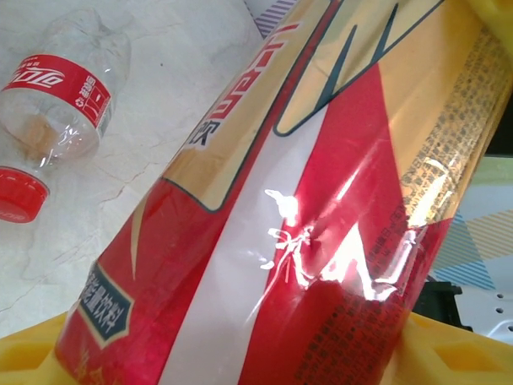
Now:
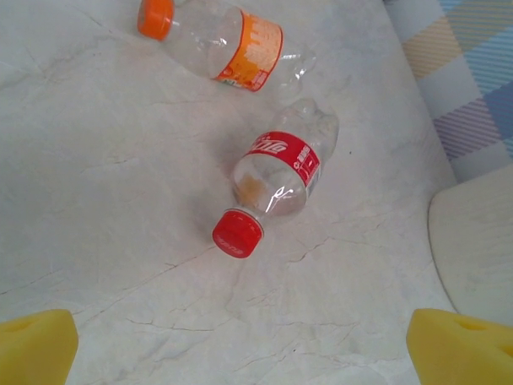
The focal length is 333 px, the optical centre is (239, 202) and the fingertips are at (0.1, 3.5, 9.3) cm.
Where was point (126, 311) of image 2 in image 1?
out of view
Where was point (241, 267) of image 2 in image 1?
[36, 225]
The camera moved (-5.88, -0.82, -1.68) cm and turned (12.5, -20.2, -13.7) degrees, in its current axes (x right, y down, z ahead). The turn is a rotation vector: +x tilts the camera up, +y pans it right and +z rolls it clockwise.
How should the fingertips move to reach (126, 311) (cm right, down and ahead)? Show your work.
Match in image 1: out of view, so can't triangulate
Estimated depth ≈ 19.7 cm
Right of the camera ≈ -6.7 cm
Down from the camera ≈ 6.6 cm
Offset = (right, down, depth) − fingertips = (-6.7, 6.6, 19.7) − (0.1, 3.5, 9.3) = (-6.8, 3.1, 10.4) cm
Between the fingers? no
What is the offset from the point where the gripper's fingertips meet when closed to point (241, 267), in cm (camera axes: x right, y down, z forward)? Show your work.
Match in image 1: (36, 225)
Lens distortion: small
Corrected for the turn = (36, 225) rotated by (-12.5, 20.2, 13.7) degrees = (162, 261)
Shift in x = 162 − 241 = -79 px
Pixels from centre = 162 − 239 = -77 px
Depth = (focal length × move right − pixels from centre × move ahead) / shift = (333 × (-5.88) − (-77) × (-1.68)) / (-79) = (-1958.04 − 129.36) / (-79) = -2087.4 / (-79) = 26.4 cm
Right of the camera = (x − centre x) × depth / focal length = (241 − 239) × 26.4 / 333 = 0.2 cm
Down from the camera = (y − centre y) × depth / focal length = (267 − 202) × 26.4 / 333 = 5.2 cm
Offset = (right, down, depth) − fingertips = (0.2, 5.2, 26.4) − (0.1, 3.5, 9.3) = (0.1, 1.7, 17.1) cm
Between the fingers? no
